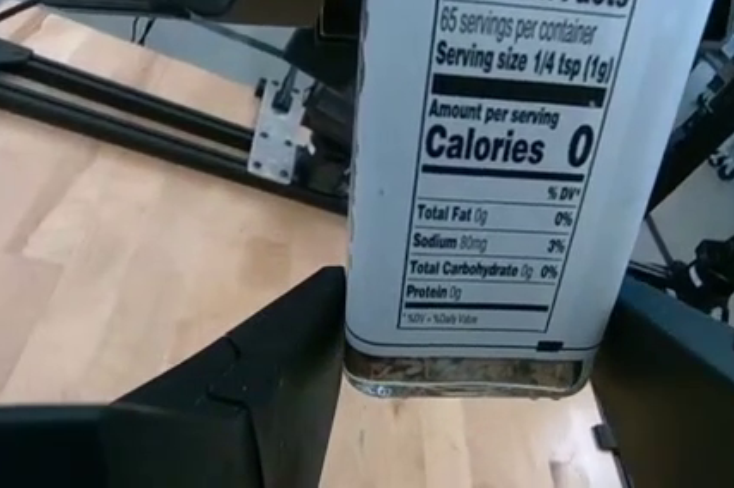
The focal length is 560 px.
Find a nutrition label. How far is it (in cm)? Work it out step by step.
Position in the image: (521, 126)
Endpoints: (421, 131), (593, 155)
Size in pixels = √((593 - 421)² + (155 - 131)²) = 174 px
Actual size ≈ 2.4 cm
Distance = focal length × actual size / size in pixels = 560 × 2.4 / 174 = 7.7 cm
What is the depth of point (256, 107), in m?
0.720
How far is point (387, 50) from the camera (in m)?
0.069
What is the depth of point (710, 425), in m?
0.065
